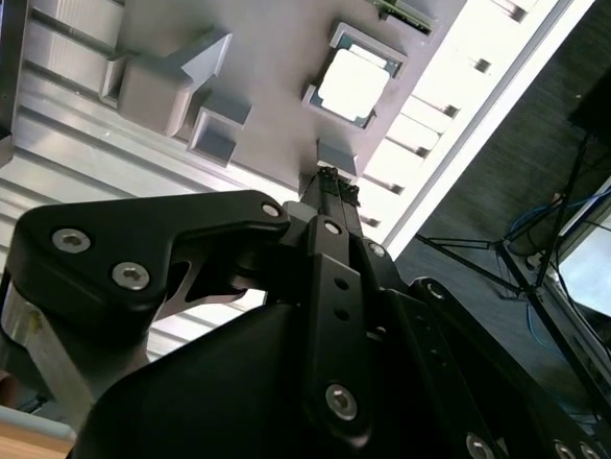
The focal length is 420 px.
Between the spot at pixel <466, 51> and the spot at pixel <451, 310>, which is further from where the shot was taken?
A: the spot at pixel <466, 51>
B: the spot at pixel <451, 310>
Answer:
A
the depth at the spot at pixel <566, 215>?
A: 112.9 cm
B: 204.6 cm
Answer:
A
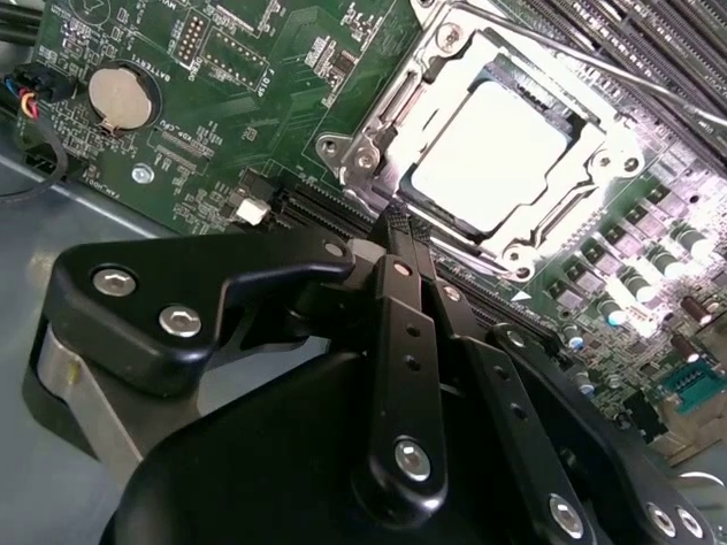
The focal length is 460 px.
Between the spot at pixel <151, 425> and the spot at pixel <212, 216>, which is further from where the shot was taken?
A: the spot at pixel <151, 425>
B: the spot at pixel <212, 216>
Answer:
B
the depth at the spot at pixel <291, 344>?
A: 5.1 cm
B: 24.1 cm
C: 11.1 cm
Answer:
C
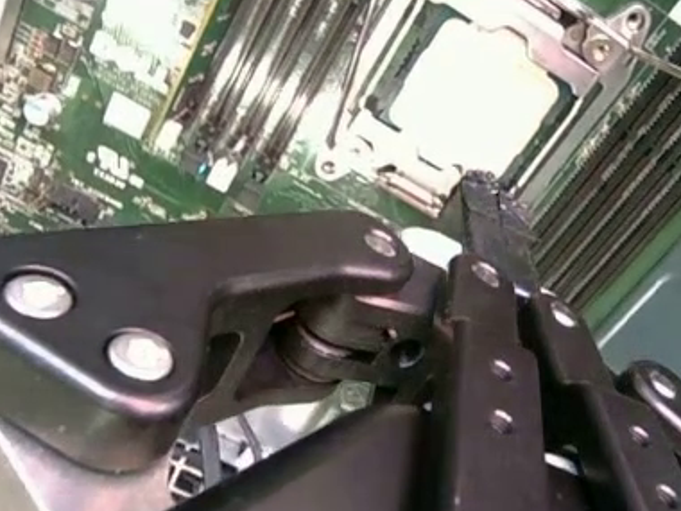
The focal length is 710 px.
Between the spot at pixel <42, 137> and the spot at pixel <567, 366>, which is further from where the shot was taken?
A: the spot at pixel <567, 366>
B: the spot at pixel <42, 137>
Answer:
B
the depth at the spot at pixel <303, 217>?
A: 53.5 cm
B: 117.6 cm
C: 11.1 cm
D: 24.3 cm
Answer:
C
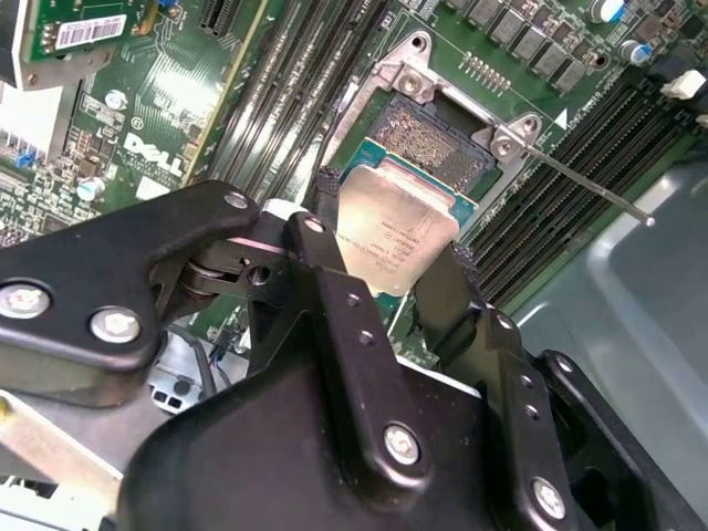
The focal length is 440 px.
Between the spot at pixel <415, 211> and the spot at pixel <399, 451>, which is further from where the shot was taken?
A: the spot at pixel <399, 451>
B: the spot at pixel <415, 211>
Answer:
B
the depth at the spot at pixel <608, 256>?
A: 28.3 cm
B: 40.3 cm
C: 19.8 cm
D: 13.9 cm
Answer:
C
